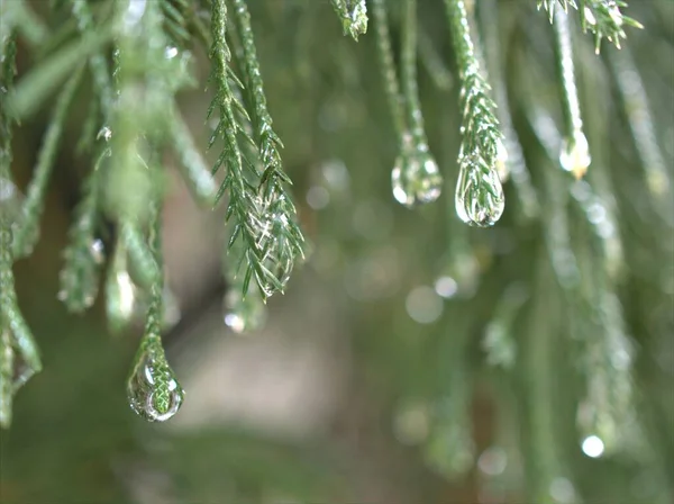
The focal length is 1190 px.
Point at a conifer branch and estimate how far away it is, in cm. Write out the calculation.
Location: (149, 354)
Edges: (154, 420), (156, 195)
Apparent size = √((156 − 154)² + (420 − 195)²) = 225 px
True size ≈ 2.1 cm
Distance from the camera = focal length × true size ÷ apparent size = 1190 × 2.1 ÷ 225 = 11.1 cm
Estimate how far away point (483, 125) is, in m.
0.109
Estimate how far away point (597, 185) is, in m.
0.160
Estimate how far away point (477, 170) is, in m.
0.109
